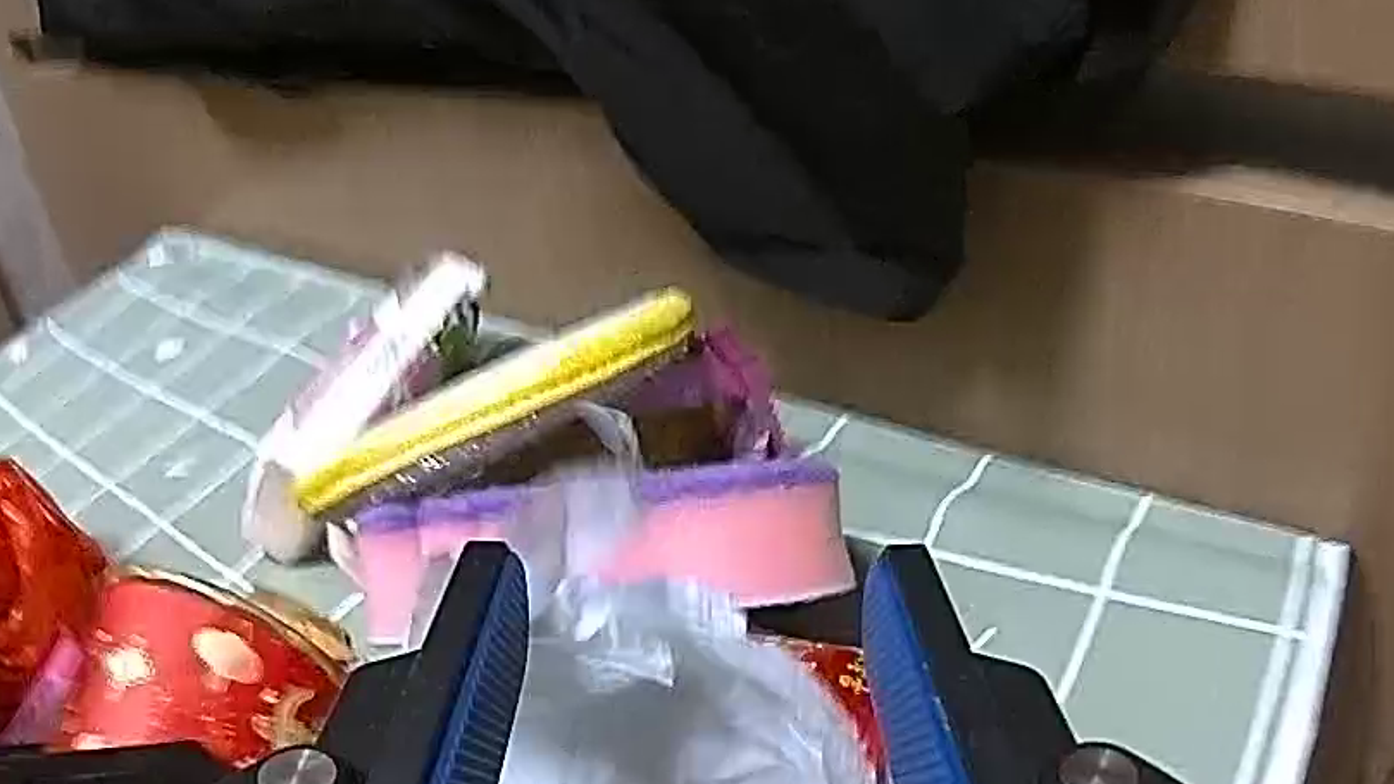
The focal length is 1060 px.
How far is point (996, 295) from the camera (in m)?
0.283
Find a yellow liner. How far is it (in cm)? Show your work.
Location: (607, 348)
Edge pixels: (297, 492), (693, 307)
Apparent size = sqrt((693 - 297)**2 + (492 - 307)**2) = 437 px
Physical size ~ 10.2 cm
Distance from the camera = focal length * physical size / apparent size = 1060 * 10.2 / 437 = 24.7 cm
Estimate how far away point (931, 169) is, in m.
0.233
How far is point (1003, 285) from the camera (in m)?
0.280
